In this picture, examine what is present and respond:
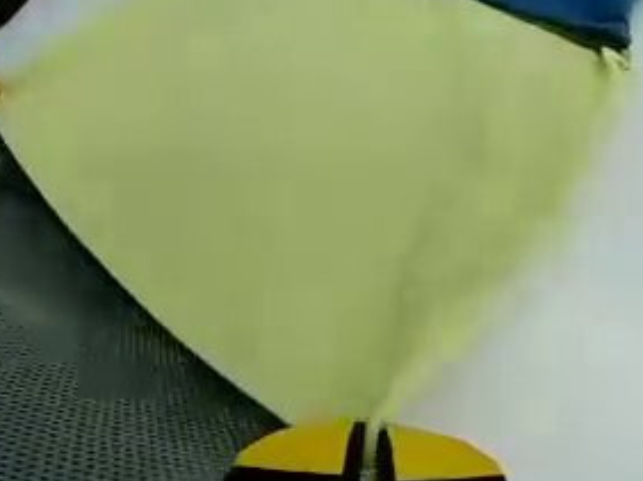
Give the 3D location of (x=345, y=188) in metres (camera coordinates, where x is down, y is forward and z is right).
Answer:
(-0.022, 0.203, 0.010)

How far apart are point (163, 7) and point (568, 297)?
1.061 feet

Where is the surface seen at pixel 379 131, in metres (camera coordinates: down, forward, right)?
(-0.050, 0.214, 0.026)

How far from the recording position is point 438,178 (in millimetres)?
196

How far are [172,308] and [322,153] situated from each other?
96 millimetres

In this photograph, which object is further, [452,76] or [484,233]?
[452,76]

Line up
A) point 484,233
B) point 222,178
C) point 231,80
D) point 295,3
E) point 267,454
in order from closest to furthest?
point 267,454 → point 484,233 → point 222,178 → point 231,80 → point 295,3

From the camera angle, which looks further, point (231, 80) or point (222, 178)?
point (231, 80)

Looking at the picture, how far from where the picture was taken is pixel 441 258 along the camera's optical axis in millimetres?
179

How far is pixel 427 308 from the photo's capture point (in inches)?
6.81

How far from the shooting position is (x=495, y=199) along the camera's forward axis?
18.5cm

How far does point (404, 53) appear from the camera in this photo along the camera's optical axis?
23.6 centimetres

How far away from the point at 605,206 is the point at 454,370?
0.318ft

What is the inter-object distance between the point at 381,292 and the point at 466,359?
0.133 ft

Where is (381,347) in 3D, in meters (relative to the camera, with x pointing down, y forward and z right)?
(0.040, 0.174, 0.022)

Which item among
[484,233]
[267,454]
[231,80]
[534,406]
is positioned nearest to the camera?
[267,454]

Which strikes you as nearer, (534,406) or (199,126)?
(534,406)

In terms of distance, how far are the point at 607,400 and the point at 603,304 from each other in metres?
0.039

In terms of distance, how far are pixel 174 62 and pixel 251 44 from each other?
2.01 inches

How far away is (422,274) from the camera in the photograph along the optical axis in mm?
179

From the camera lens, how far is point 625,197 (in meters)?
0.181

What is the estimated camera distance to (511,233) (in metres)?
0.178

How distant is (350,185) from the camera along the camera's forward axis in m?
0.204
